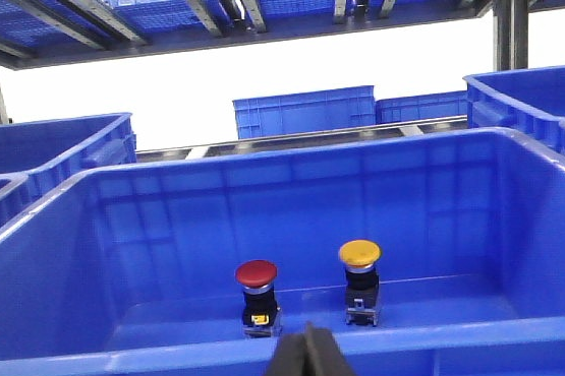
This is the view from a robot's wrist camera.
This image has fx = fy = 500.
### Is a red button in the frame? True or false?
true

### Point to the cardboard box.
I can't spot any cardboard box.

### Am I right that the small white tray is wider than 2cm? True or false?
I can't answer that: there isn't a small white tray in the photo.

